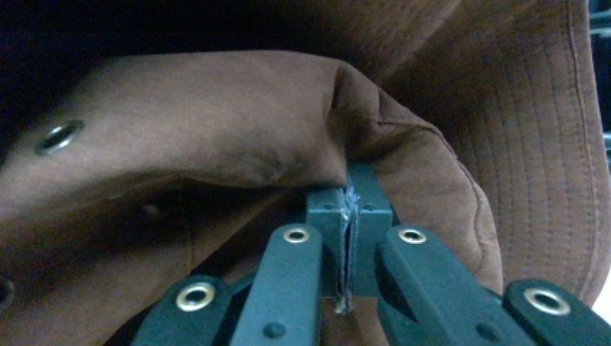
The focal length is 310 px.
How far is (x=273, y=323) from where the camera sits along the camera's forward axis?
5.1 centimetres

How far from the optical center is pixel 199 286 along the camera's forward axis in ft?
0.205

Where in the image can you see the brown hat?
[216,123]

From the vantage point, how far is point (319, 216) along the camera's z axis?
3.31 inches
